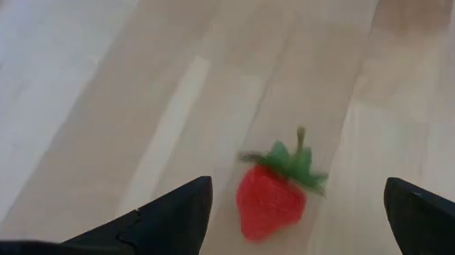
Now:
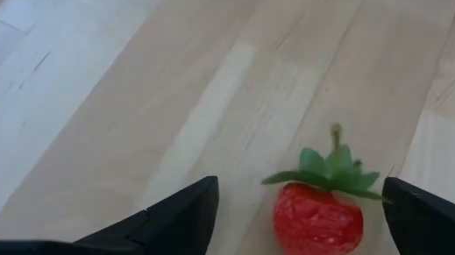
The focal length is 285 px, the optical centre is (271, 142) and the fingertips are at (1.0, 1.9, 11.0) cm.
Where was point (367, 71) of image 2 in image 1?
[304, 74]
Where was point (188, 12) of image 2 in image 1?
[149, 34]
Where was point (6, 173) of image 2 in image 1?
[5, 184]
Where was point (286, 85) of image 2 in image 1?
[238, 90]
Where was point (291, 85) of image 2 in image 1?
[242, 90]
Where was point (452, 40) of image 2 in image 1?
[371, 42]
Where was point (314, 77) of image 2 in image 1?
[261, 82]
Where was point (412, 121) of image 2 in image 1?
[342, 111]
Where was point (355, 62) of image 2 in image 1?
[293, 67]
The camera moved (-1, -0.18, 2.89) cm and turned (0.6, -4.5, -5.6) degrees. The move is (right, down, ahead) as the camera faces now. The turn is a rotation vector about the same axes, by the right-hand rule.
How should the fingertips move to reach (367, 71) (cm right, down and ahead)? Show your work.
Match in image 1: (304, 74)
Lens distortion: small
Without the rotation = (304, 74) rotated by (-0.6, 4.5, 5.6) degrees = (333, 81)
Shift in x = 333 - 367 = -34 px
Pixels from centre = 333 - 271 = 62 px
Depth = (focal length × move right - pixels from centre × move ahead) / shift = (285 × (-1) - 62 × 2.89) / (-34) = (-285 - 179.18) / (-34) = -464.18 / (-34) = 13.7 cm
Right of the camera = (x - centre x) × depth / focal length = (367 - 271) × 13.7 / 285 = 4.6 cm
Down from the camera = (y - centre y) × depth / focal length = (71 - 142) × 13.7 / 285 = -3.4 cm
Offset = (right, down, depth) - fingertips = (4.6, -3.4, 13.7) - (1.0, 1.9, 11.0) = (3.6, -5.3, 2.7) cm
Between the fingers? no
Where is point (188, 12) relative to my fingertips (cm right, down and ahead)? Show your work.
Match in image 1: (149, 34)
Lens distortion: small
Without the rotation = (149, 34) rotated by (-0.6, 4.5, 5.6) degrees = (186, 30)
Shift in y = 30 - 12 = 18 px
Pixels from centre = 30 - 142 = -112 px
Depth = (focal length × move down - pixels from centre × move ahead) / shift = (285 × (-0.18) - (-112) × 2.89) / 18 = (-51.3 - (-323.68)) / 18 = 272.38 / 18 = 15.1 cm
Right of the camera = (x - centre x) × depth / focal length = (188 - 271) × 15.1 / 285 = -4.4 cm
Down from the camera = (y - centre y) × depth / focal length = (12 - 142) × 15.1 / 285 = -6.9 cm
Offset = (right, down, depth) - fingertips = (-4.4, -6.9, 15.1) - (1.0, 1.9, 11.0) = (-5.4, -8.8, 4.1) cm
Between the fingers? no
